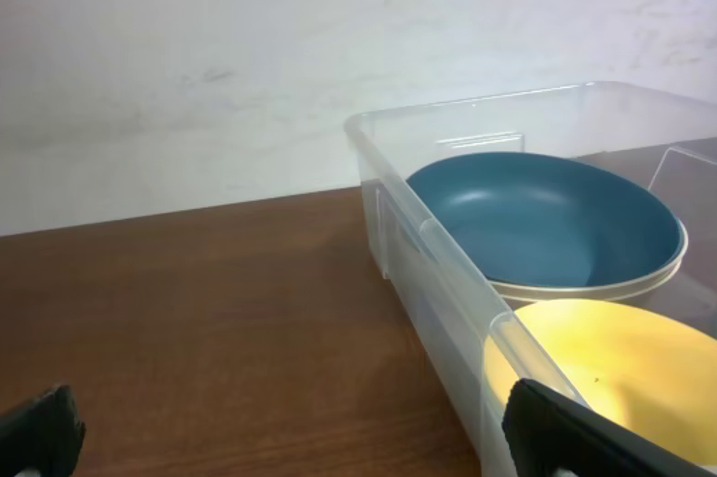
1. In gripper-forward terms, how far away is the yellow bowl at <648, 370> from the tips, in cm? Leave out the unit.
12.2
2. The yellow bowl at <648, 370>, left or right of the fingertips, and how much, in cm? Leave out the unit. Use signs: + is right.
19.8
3. Does the blue bowl at <553, 224> lie closer than 20 cm to the tips of the claw?
no
